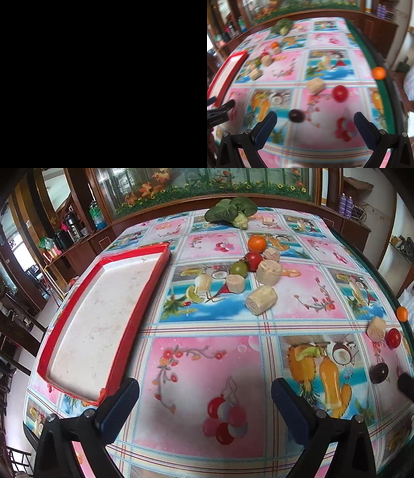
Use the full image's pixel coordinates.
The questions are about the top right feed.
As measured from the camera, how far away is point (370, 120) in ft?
0.440

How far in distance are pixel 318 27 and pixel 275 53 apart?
275 millimetres

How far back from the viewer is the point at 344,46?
279 mm

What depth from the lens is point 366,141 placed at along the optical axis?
2.46 inches

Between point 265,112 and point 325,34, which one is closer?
point 265,112

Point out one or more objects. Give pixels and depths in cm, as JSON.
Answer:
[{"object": "dark plum", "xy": [296, 116], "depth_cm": 14.7}, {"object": "small orange", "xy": [379, 73], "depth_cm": 16.6}]

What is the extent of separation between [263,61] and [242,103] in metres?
0.140

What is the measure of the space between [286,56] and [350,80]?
0.681ft

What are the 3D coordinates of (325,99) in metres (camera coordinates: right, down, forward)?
(0.030, 0.030, 0.179)

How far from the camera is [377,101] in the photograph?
15.3 cm

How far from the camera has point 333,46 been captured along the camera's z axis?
0.287m

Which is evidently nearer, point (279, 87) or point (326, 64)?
point (279, 87)

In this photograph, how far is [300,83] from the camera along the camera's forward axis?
211 mm

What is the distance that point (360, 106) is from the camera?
0.511 feet

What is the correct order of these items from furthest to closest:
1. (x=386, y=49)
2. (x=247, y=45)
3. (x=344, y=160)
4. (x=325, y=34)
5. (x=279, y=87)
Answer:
1. (x=386, y=49)
2. (x=247, y=45)
3. (x=325, y=34)
4. (x=279, y=87)
5. (x=344, y=160)

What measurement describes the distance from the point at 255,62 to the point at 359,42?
38.8cm

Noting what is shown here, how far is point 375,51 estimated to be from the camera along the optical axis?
0.238 meters

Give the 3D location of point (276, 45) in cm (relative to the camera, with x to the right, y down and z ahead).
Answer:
(-12.6, -14.3, 30.8)
